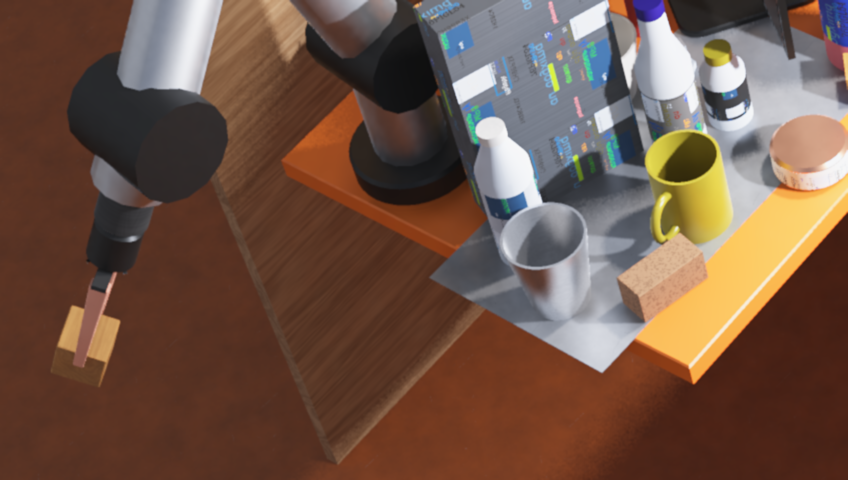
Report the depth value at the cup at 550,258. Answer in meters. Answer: Roughly 2.92 meters from the viewpoint.
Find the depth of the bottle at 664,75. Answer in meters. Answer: The bottle at 664,75 sits about 2.89 meters away.
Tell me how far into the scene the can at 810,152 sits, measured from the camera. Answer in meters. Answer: The camera is 2.92 meters from the can at 810,152.
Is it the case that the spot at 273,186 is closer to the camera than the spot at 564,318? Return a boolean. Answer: false
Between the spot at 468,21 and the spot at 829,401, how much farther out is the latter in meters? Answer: 0.79 meters more distance.
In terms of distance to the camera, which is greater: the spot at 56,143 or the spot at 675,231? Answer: The spot at 56,143 is further.
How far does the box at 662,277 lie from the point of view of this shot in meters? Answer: I'd say 2.84 meters.
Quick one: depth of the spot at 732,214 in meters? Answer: It's 2.93 meters away.
